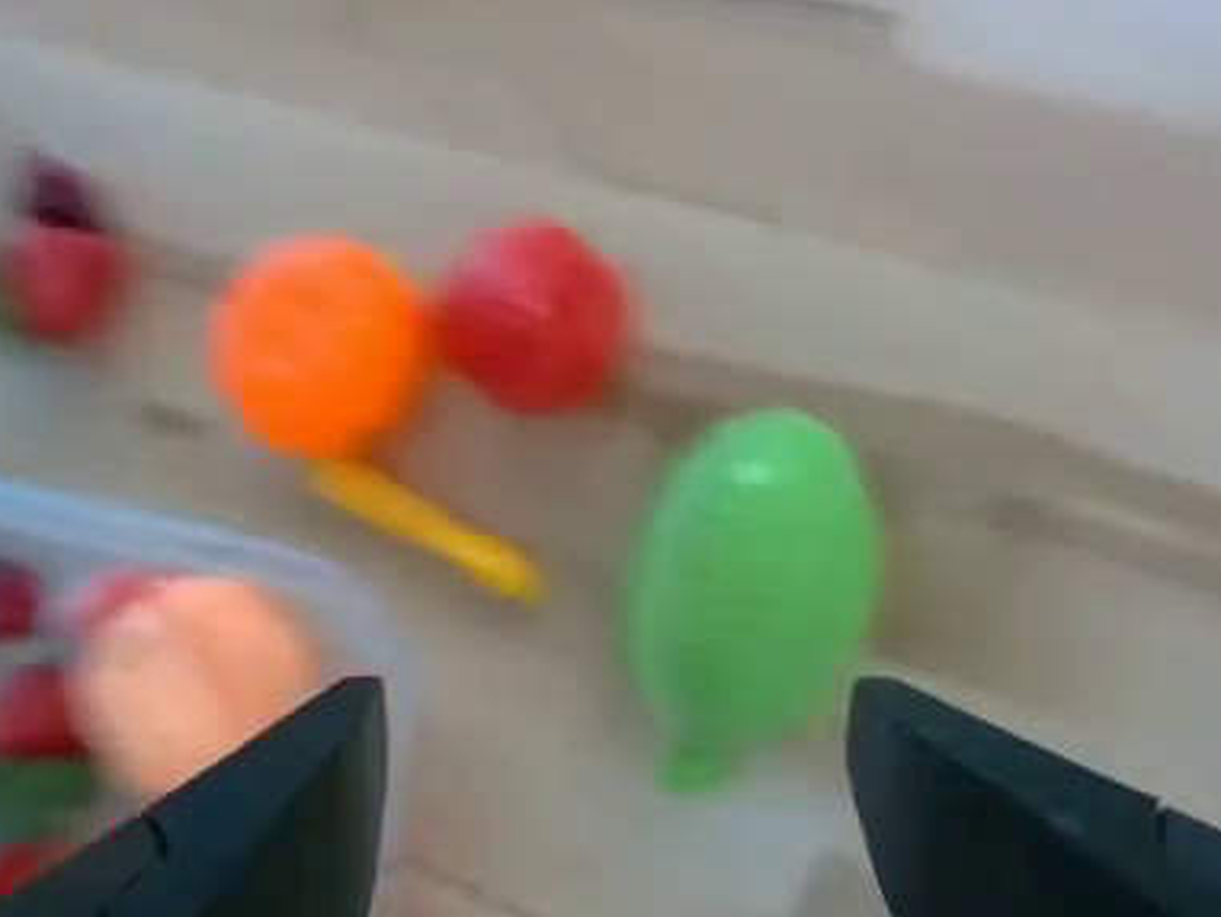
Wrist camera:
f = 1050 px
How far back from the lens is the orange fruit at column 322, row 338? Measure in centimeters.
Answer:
Around 23.5 cm.
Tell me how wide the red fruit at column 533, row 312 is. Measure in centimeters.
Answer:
It measures about 4.3 cm.
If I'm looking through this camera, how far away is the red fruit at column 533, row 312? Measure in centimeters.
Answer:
Maybe 21.8 cm.
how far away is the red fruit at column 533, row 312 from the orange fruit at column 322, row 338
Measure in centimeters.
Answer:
That's roughly 5.1 cm.
